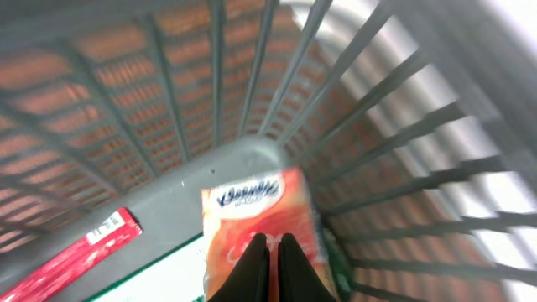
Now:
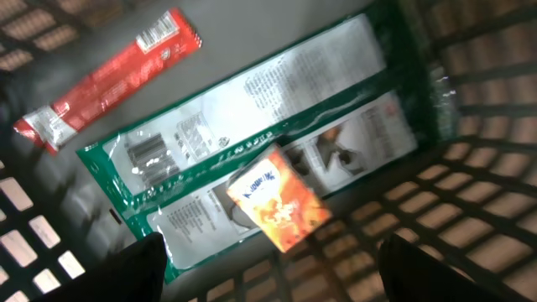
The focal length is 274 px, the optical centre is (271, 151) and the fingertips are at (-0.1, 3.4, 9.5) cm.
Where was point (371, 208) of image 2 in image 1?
out of view
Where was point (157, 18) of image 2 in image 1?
[107, 217]
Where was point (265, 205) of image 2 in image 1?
out of view
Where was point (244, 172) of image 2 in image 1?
out of view
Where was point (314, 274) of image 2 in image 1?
out of view
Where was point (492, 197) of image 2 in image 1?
out of view
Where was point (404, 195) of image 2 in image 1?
out of view
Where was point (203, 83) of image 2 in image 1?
[142, 263]
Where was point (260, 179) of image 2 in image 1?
out of view
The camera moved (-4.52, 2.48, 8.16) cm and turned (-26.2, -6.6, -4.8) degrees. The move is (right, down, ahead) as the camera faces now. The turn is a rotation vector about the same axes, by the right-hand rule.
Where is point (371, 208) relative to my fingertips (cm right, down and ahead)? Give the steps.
In image 1: out of view, so can't triangulate
Estimated depth ≈ 23.6 cm
Right of the camera = (x − centre x) × depth ÷ focal length = (371 − 271) × 23.6 ÷ 274 = 8.6 cm
Down from the camera = (y − centre y) × depth ÷ focal length = (208 − 151) × 23.6 ÷ 274 = 4.9 cm
From the fingertips = (right, down, depth) − fingertips = (8.6, 4.9, 23.6) − (-0.1, 3.4, 9.5) = (8.7, 1.5, 14.1) cm
Between the fingers? no
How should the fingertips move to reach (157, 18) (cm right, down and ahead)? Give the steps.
In image 1: (107, 217)
Lens distortion: small
Corrected for the turn = (107, 217) rotated by (26.2, 6.6, 4.8) degrees = (147, 77)
Disparity in y = 77 − 18 = 59 px
Pixels from centre = 77 − 151 = -74 px
Depth = (focal length × move down − pixels from centre × move ahead) ÷ disparity = (274 × 2.48 − (-74) × 8.16) ÷ 59 = (679.52 − (-603.84)) ÷ 59 = 1283.36 ÷ 59 = 21.8 cm
Right of the camera ≈ -9.1 cm
Down from the camera ≈ -10.7 cm
From the fingertips = (right, down, depth) − fingertips = (-9.1, -10.7, 21.8) − (-0.1, 3.4, 9.5) = (-9.0, -14.1, 12.3) cm
Between the fingers? no
